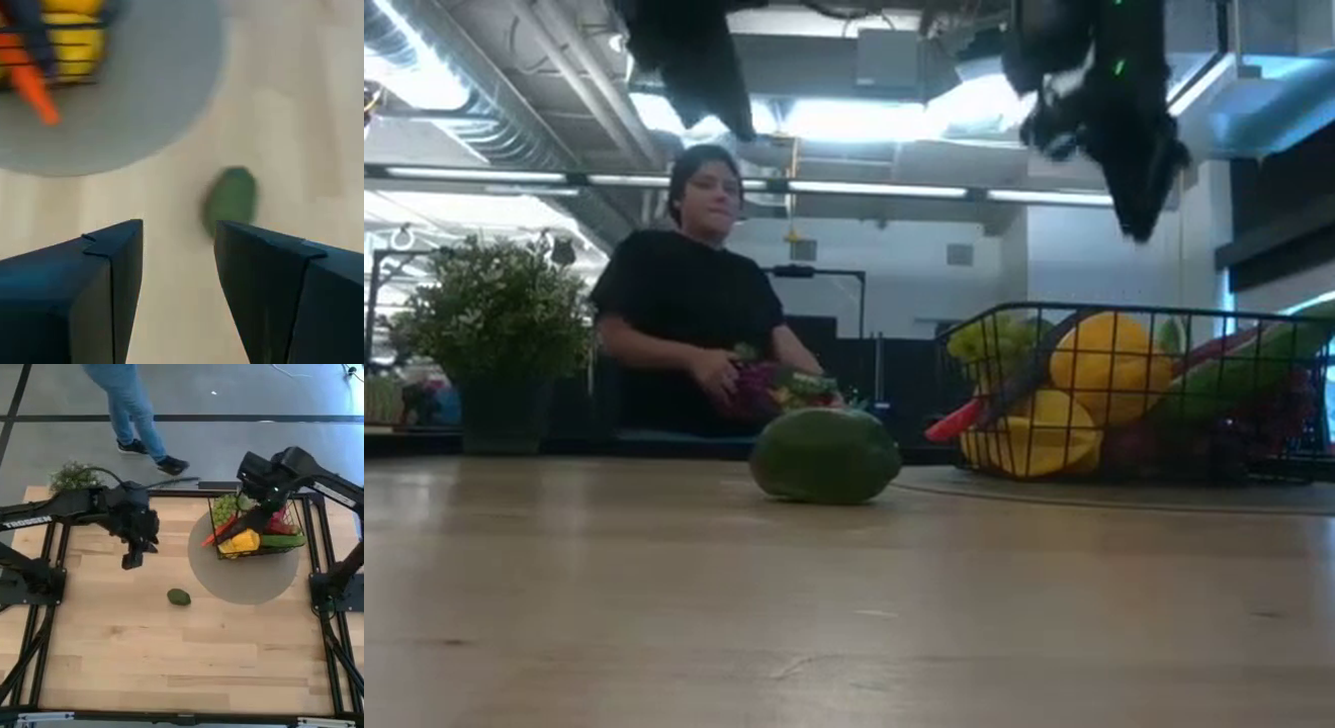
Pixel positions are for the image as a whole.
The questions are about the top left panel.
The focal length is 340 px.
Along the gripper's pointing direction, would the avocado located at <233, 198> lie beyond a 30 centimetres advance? no
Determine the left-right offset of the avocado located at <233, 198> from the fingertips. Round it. From here, 7 centimetres right.
